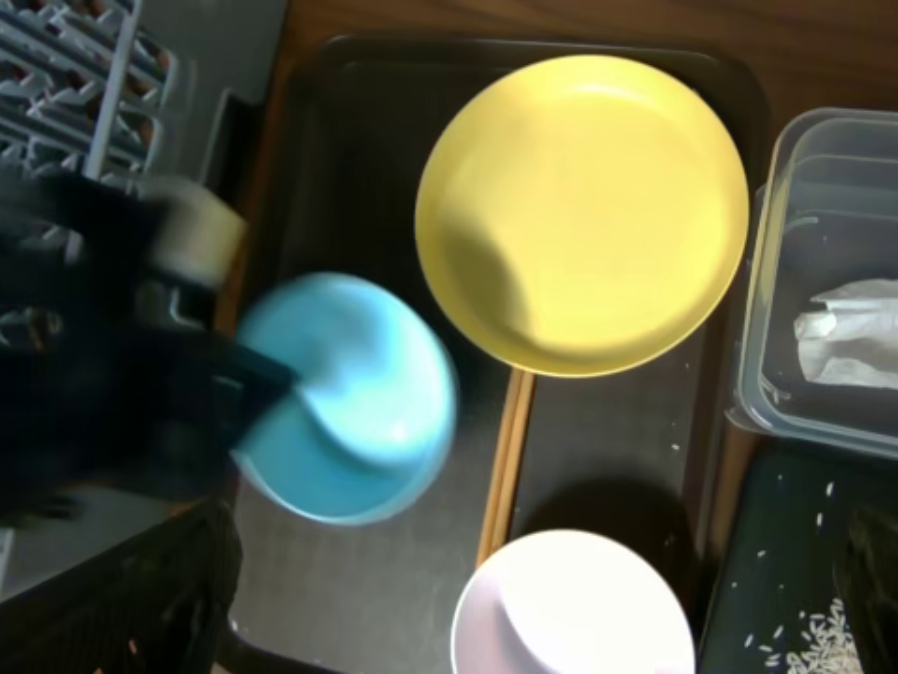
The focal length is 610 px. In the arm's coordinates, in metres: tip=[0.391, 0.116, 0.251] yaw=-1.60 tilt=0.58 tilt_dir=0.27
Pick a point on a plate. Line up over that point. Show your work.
Plate: at (582, 205)
Spot straight below the gripper: (617, 451)
Error right in the image ≈ -0.018 m
Error up in the image ≈ 0.144 m
Image right, in the arm's axes = (cos(yaw), sin(yaw)) = (cos(-1.60), sin(-1.60)) = (-0.029, -1.000)
Image up, in the arm's axes = (-sin(yaw), cos(yaw)) = (1.000, -0.029)
Move = error right · image right + error up · image up = -0.018 · (-0.029, -1.000) + 0.144 · (1.000, -0.029) = (0.145, 0.014) m
New position = tip + move = (0.391, 0.116) + (0.145, 0.014) = (0.536, 0.130) m
Distance to move = √(0.145² + 0.014²) = 0.146 m
Already lined up (within 0.02 m)? 0.146 ≥ 0.02, so no
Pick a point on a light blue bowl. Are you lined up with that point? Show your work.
Light blue bowl: at (341, 455)
Spot straight below the gripper: (617, 451)
Error right in the image ≈ -0.157 m
Error up in the image ≈ -0.005 m
Image right, in the arm's axes = (cos(yaw), sin(yaw)) = (cos(-1.60), sin(-1.60)) = (-0.029, -1.000)
Image up, in the arm's axes = (-sin(yaw), cos(yaw)) = (1.000, -0.029)
Move = error right · image right + error up · image up = -0.157 · (-0.029, -1.000) + (-0.005) · (1.000, -0.029) = (0.000, 0.157) m
New position = tip + move = (0.391, 0.116) + (0.000, 0.157) = (0.391, 0.273) m
Distance to move = √(0.000² + 0.157²) = 0.157 m
Lined up (within 0.02 m)? 0.157 ≥ 0.02, so no
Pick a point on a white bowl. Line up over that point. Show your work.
White bowl: at (565, 609)
Spot straight below the gripper: (617, 451)
Error right in the image ≈ -0.029 m
Error up in the image ≈ -0.088 m
Image right, in the arm's axes = (cos(yaw), sin(yaw)) = (cos(-1.60), sin(-1.60)) = (-0.029, -1.000)
Image up, in the arm's axes = (-sin(yaw), cos(yaw)) = (1.000, -0.029)
Move = error right · image right + error up · image up = -0.029 · (-0.029, -1.000) + (-0.088) · (1.000, -0.029) = (-0.087, 0.032) m
New position = tip + move = (0.391, 0.116) + (-0.087, 0.032) = (0.304, 0.148) m
Distance to move = √((-0.087)² + 0.032²) = 0.093 m
Already lined up (within 0.02 m)? 0.093 ≥ 0.02, so no
